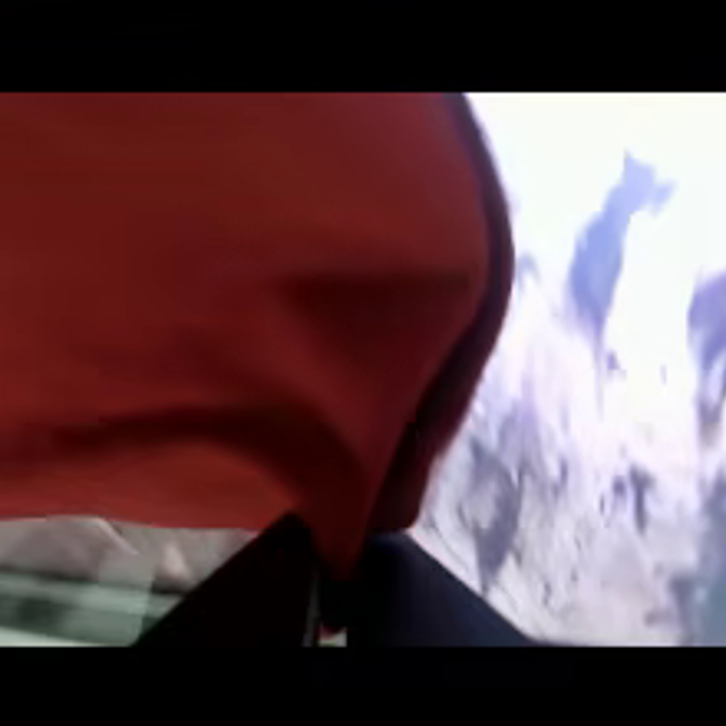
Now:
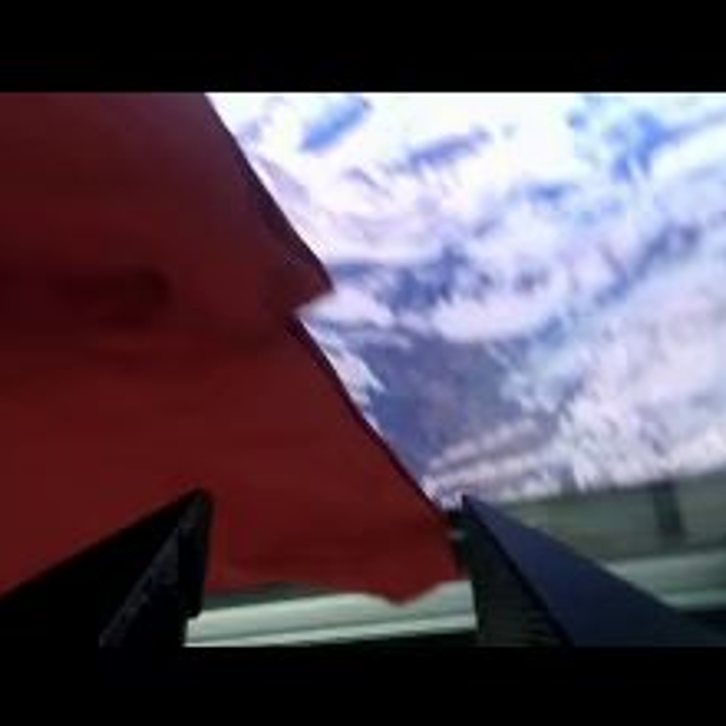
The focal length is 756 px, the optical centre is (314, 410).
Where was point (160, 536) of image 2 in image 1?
on the gripper
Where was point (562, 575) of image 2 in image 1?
on the gripper
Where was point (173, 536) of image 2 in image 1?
on the gripper
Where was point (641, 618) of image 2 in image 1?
on the gripper
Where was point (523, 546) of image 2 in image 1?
on the gripper
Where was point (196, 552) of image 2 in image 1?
on the gripper
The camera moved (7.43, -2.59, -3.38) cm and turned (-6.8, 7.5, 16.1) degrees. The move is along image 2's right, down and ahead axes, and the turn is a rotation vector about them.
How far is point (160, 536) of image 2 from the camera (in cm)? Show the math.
Same point in image 1: it moves with the camera, so can't triangulate
Depth by eye ≈ 13.5 cm
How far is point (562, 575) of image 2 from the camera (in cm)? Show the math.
Same point in image 1: it moves with the camera, so can't triangulate
Depth by eye ≈ 12.3 cm
